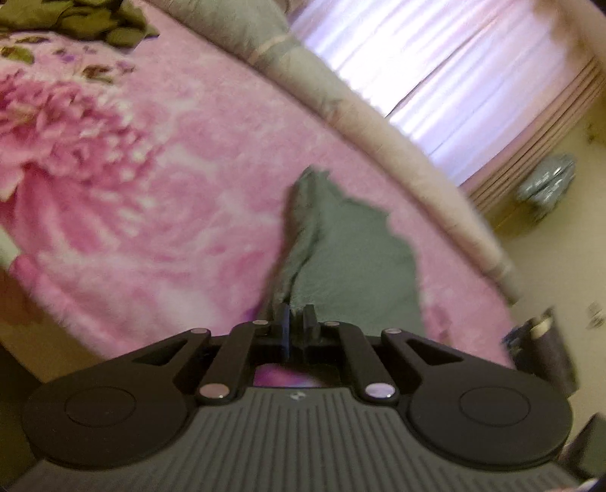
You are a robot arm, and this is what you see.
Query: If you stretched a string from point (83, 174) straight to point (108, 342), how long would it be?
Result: 12.7 cm
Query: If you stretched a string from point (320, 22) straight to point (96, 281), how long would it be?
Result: 188.4 cm
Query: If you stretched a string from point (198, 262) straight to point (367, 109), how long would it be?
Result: 81.3 cm
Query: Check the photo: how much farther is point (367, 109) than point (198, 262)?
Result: 61.2 cm
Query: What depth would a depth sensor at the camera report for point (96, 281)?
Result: 13.3 cm
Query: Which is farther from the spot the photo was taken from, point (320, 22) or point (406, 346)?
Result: Point (320, 22)
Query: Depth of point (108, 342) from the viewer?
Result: 12.0 cm
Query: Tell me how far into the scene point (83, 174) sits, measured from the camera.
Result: 16.1 cm
